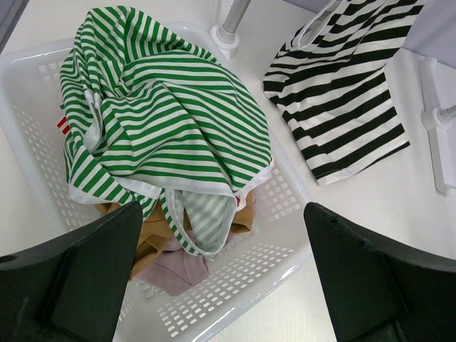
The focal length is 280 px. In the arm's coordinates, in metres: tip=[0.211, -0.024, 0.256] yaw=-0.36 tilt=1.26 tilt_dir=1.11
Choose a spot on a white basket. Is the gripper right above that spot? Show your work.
White basket: pixel (252, 266)
Going straight down, the gripper lands at: (183, 242)
Gap right in the image ≈ 0.092 m
Gap up in the image ≈ -0.018 m
Image right, in the arm's axes = (cos(yaw), sin(yaw)) = (cos(-0.36), sin(-0.36)) = (0.936, -0.352)
Image up, in the arm's axes = (-sin(yaw), cos(yaw)) = (0.352, 0.936)
Move = gap right × image right + gap up × image up = 0.092 × (0.936, -0.352) + (-0.018) × (0.352, 0.936) = (0.080, -0.049) m
Target = tip + move = (0.211, -0.024) + (0.080, -0.049) = (0.291, -0.073) m
Distance to move = √(0.080² + (-0.049)²) = 0.094 m
Lined up (within 0.02 m)? 0.094 ≥ 0.02, so no
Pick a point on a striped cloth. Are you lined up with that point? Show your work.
Striped cloth: pixel (325, 103)
Going straight down, the gripper lands at: (183, 242)
Gap right in the image ≈ 0.265 m
Gap up in the image ≈ 0.285 m
Image right, in the arm's axes = (cos(yaw), sin(yaw)) = (cos(-0.36), sin(-0.36)) = (0.936, -0.352)
Image up, in the arm's axes = (-sin(yaw), cos(yaw)) = (0.352, 0.936)
Move = gap right × image right + gap up × image up = 0.265 × (0.936, -0.352) + 0.285 × (0.352, 0.936) = (0.348, 0.173) m
Target = tip + move = (0.211, -0.024) + (0.348, 0.173) = (0.559, 0.149) m
Distance to move = √(0.348² + 0.173²) = 0.389 m
Lined up (within 0.02 m)? 0.389 ≥ 0.02, so no
